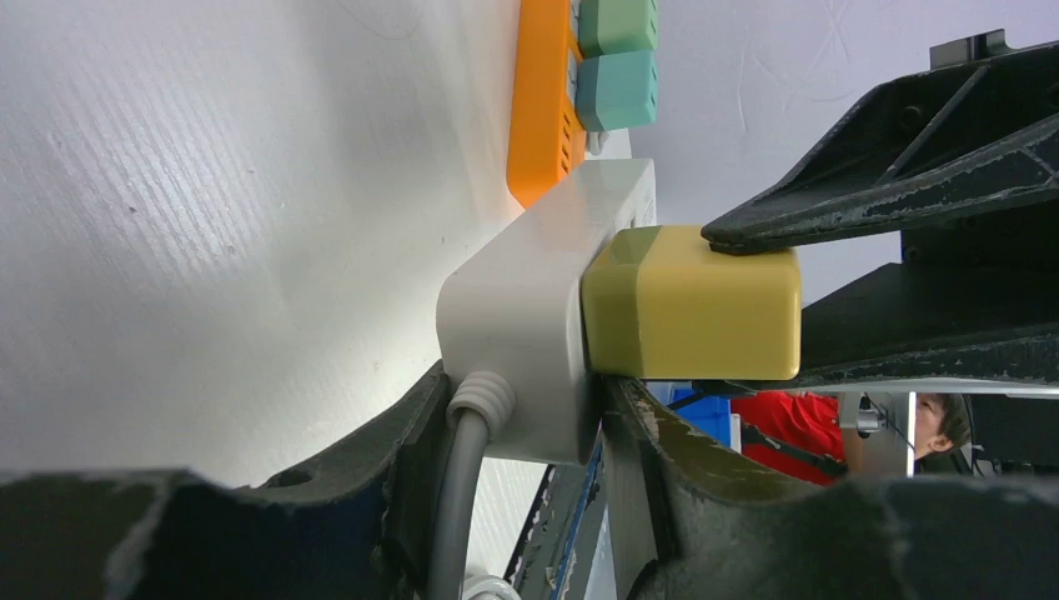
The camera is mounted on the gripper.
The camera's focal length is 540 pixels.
**the teal plug at (616, 105) broader than 2.4 centimeters
Yes or no?**
Yes

**Tell me which of the teal plug at (616, 105) and the white power strip at (508, 303) sits nearer to the lens.**
It looks like the white power strip is nearer.

